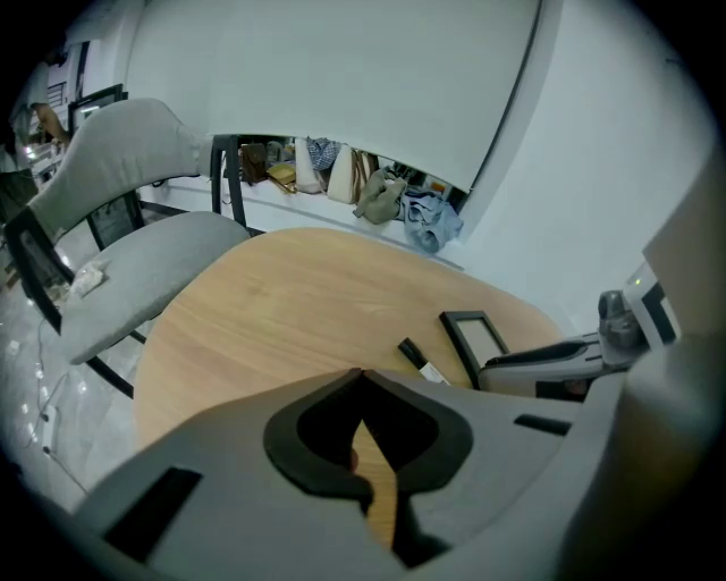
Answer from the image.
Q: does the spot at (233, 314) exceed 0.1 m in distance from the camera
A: Yes.
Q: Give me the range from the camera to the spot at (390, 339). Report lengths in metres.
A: 0.209 m.
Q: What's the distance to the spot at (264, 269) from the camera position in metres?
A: 0.236 m.
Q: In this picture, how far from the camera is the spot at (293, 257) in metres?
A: 0.274 m.
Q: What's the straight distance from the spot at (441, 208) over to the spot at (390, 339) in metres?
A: 0.851 m.
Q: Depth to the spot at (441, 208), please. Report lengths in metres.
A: 0.802 m.
